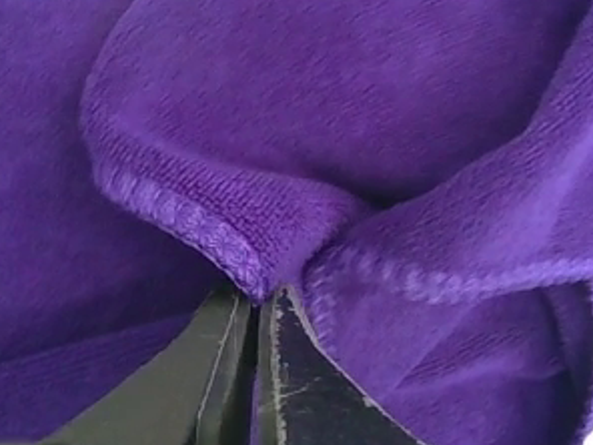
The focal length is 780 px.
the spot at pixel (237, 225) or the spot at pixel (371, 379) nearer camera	The spot at pixel (237, 225).
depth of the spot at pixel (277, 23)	5.8 in.
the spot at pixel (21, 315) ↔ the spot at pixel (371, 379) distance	2.9 in.
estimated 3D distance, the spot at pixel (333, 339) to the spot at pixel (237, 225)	1.5 in.
